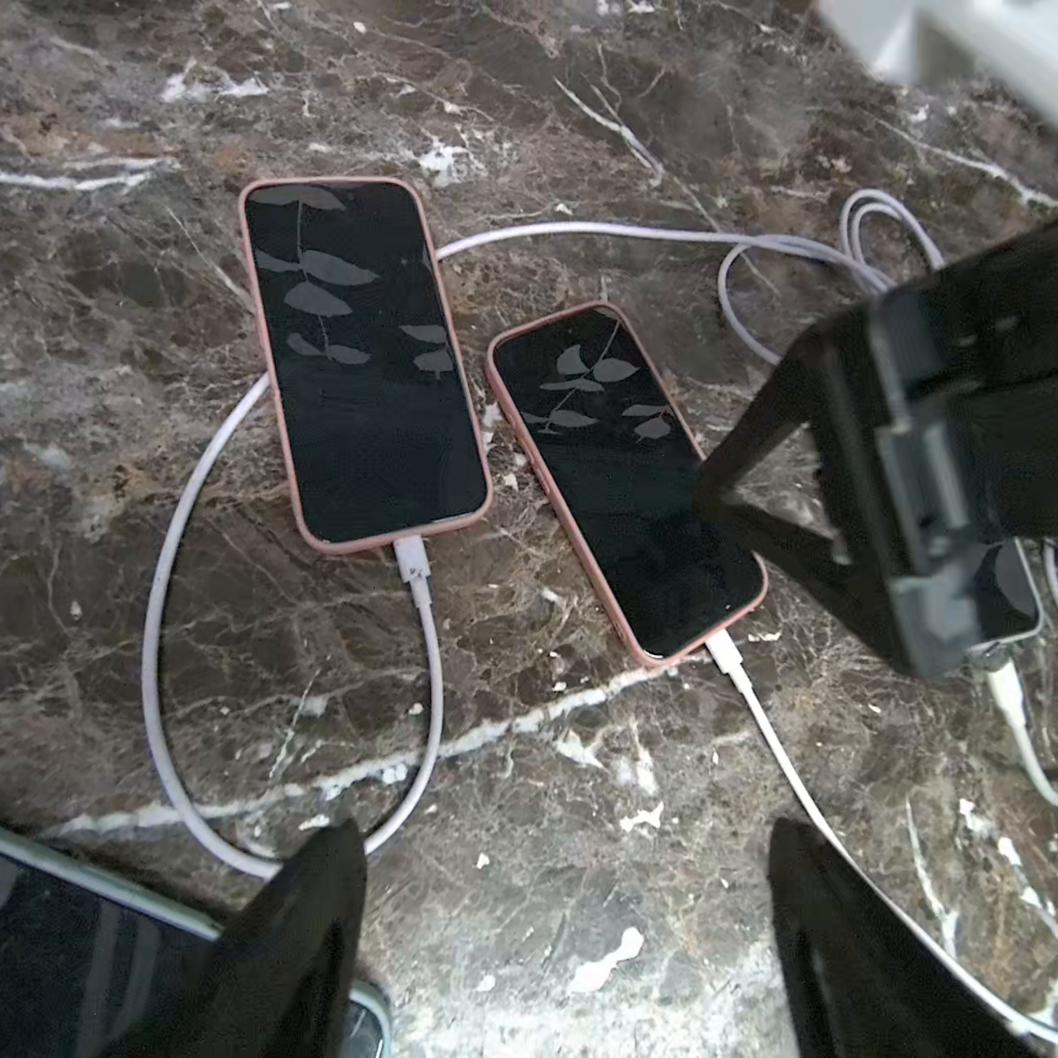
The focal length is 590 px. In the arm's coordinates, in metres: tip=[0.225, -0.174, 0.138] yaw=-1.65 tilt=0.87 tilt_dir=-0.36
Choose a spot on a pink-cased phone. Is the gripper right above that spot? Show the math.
Pink-cased phone: at (465, 519)
Spot straight below the gripper: (451, 795)
Gap right in the image ≈ -0.002 m
Gap up in the image ≈ 0.094 m
Image right, in the arm's axes = (cos(yaw), sin(yaw)) = (cos(-1.65), sin(-1.65)) = (-0.079, -0.997)
Image up, in the arm's axes = (-sin(yaw), cos(yaw)) = (0.997, -0.079)
Move = gap right * image right + gap up * image up = -0.002 * (-0.079, -0.997) + 0.094 * (0.997, -0.079) = (0.094, -0.005) m
Target = tip + move = (0.225, -0.174) + (0.094, -0.005) = (0.319, -0.179) m
Distance to move = sqrt(0.094^2 + (-0.005)^2) = 0.094 m
Lined up (within 0.02 m)? 0.094 >= 0.02, so no
